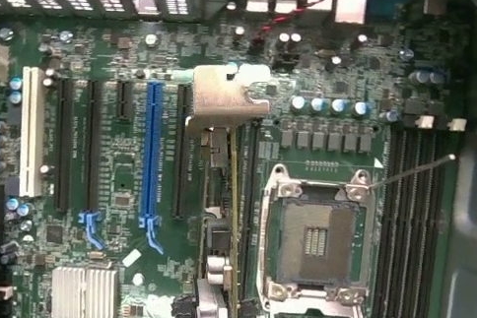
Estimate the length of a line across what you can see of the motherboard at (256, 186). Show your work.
Physical size ≈ 30.9 cm
Edge pixels: (6, 193), (454, 181)
Size in pixels = √((454 − 6)² + (193 − 181)²) = 448 px
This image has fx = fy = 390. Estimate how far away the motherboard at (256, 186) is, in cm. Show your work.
Distance from the camera = focal length × physical size / size in pixels = 390 × 30.9 / 448 = 26.9 cm
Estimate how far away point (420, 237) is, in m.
0.263
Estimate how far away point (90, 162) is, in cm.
26.3
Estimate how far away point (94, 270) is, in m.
0.269
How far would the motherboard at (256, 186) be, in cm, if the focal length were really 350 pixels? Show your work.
Distance from the camera = focal length × physical size / size in pixels = 350 × 30.9 / 448 = 24.1 cm
